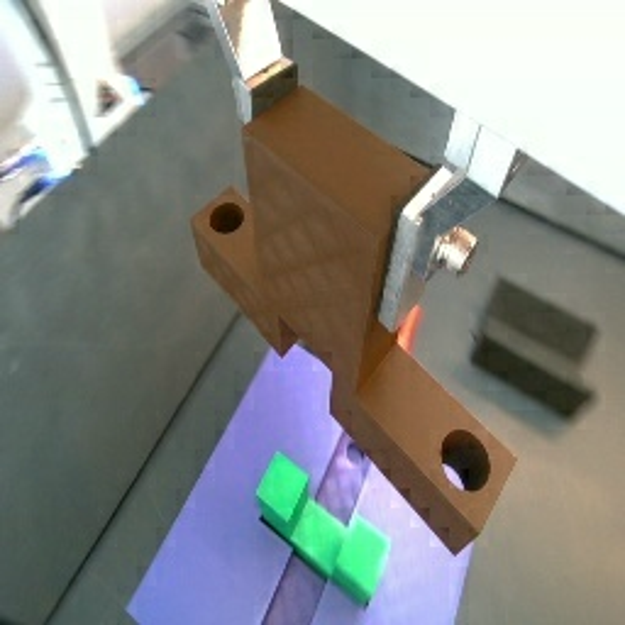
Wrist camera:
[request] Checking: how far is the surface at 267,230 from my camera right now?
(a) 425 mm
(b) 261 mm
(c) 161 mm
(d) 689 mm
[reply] c
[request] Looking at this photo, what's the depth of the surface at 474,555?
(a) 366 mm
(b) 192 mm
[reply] a
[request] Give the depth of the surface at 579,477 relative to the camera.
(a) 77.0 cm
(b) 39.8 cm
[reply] b
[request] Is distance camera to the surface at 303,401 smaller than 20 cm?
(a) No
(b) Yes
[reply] a
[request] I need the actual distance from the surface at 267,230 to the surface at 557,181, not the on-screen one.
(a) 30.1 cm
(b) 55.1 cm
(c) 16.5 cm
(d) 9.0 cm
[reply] b
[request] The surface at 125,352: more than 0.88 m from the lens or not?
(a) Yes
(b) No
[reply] b
